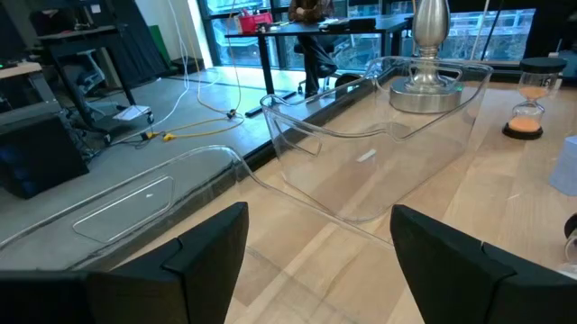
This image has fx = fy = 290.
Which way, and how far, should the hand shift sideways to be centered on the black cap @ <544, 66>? Right by 30.0 centimeters
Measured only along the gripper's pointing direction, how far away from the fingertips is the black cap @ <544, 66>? 28.0 centimeters
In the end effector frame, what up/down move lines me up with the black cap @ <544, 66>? Up by 4.9 centimeters
